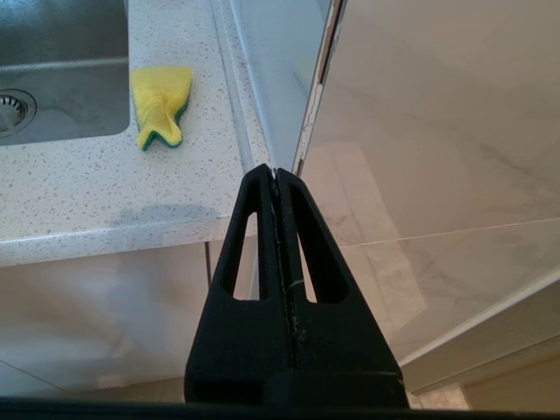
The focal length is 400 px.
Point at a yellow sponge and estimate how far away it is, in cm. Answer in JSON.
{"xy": [159, 82], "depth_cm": 38.5}
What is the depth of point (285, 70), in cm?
24.9
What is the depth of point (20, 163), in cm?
35.1
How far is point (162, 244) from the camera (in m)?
0.339
